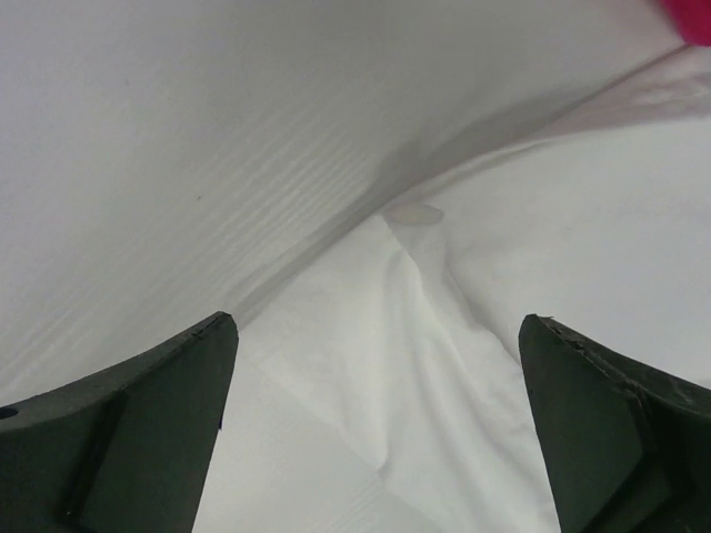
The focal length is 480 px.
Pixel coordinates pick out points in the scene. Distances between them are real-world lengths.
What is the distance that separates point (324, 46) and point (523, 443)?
0.767 ft

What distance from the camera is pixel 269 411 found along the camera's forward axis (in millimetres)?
256

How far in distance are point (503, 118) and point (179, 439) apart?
0.559 feet

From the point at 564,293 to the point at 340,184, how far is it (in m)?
0.12

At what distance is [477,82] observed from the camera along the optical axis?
0.19m

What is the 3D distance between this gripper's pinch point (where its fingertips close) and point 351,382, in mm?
110

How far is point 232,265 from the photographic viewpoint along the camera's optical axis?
0.22m

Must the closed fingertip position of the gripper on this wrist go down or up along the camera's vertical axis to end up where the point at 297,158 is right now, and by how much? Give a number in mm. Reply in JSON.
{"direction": "up", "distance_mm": 64}

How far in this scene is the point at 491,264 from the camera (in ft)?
0.74

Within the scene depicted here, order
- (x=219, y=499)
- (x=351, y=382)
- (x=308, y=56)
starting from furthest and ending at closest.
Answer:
(x=219, y=499), (x=351, y=382), (x=308, y=56)

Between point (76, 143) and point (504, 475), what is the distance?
27.9 centimetres

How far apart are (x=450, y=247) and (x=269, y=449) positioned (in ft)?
0.49

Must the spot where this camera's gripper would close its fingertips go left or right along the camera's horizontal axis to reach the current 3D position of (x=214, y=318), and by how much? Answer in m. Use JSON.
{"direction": "left", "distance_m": 0.049}

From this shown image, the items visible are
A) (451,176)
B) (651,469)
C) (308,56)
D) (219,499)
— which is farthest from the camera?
(219,499)

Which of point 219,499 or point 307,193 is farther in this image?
point 219,499

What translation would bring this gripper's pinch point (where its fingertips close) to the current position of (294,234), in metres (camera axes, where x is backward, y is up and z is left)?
(-0.069, 0.033, 0.036)

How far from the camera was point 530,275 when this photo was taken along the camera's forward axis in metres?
0.23

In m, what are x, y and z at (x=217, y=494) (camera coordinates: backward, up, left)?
(-0.277, -0.129, 0.078)

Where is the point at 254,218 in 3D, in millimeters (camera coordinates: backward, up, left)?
(-215, 21, 44)

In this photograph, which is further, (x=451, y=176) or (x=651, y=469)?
(x=451, y=176)

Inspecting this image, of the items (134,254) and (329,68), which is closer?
(329,68)

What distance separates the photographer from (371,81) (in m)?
0.19

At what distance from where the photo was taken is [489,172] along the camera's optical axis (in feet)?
0.69

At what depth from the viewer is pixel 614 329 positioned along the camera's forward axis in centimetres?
24.3

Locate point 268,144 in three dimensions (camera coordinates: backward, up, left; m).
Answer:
(-0.202, 0.051, 0.036)

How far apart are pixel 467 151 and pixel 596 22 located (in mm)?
72

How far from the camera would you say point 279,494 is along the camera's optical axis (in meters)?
0.28
